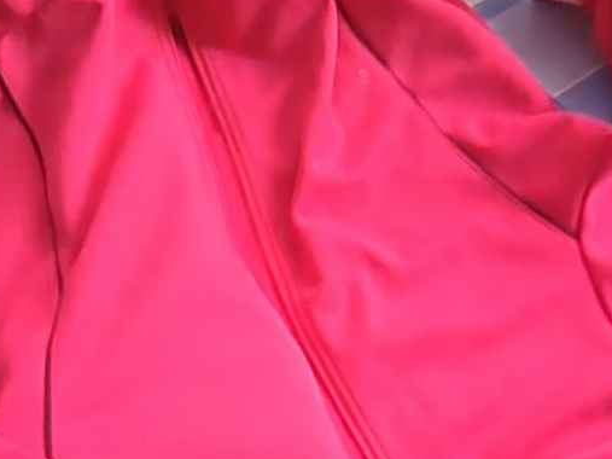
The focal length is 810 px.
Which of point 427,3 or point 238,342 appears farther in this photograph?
point 427,3

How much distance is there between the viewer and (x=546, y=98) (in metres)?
0.681

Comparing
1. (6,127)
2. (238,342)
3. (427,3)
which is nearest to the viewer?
(238,342)

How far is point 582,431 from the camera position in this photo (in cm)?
55.9

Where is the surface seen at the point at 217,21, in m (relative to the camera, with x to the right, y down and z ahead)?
(-0.075, -0.168, 0.688)

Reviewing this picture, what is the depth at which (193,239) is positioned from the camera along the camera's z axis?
56.1 cm

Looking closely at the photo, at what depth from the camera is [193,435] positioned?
479mm

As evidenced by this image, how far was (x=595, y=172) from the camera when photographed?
0.622 metres

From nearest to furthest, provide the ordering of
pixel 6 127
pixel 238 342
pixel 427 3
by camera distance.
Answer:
pixel 238 342, pixel 6 127, pixel 427 3

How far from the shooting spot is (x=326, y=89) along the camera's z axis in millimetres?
660

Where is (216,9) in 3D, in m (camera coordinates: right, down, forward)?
(-0.075, -0.176, 0.680)

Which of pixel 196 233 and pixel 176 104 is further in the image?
pixel 176 104

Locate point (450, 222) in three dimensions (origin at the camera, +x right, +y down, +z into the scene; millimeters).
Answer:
(108, -3, 635)

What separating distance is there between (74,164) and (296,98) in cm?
18.8

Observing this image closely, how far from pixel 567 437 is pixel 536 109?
262 mm

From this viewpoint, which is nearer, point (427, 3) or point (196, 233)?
point (196, 233)

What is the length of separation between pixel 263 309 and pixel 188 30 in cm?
28.0

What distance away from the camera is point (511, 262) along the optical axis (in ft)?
2.036

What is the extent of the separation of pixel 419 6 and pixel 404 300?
0.252 m

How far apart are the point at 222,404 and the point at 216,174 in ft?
0.707

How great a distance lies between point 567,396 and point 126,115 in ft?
1.278

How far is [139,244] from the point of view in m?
0.548

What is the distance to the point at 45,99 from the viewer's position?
0.642m
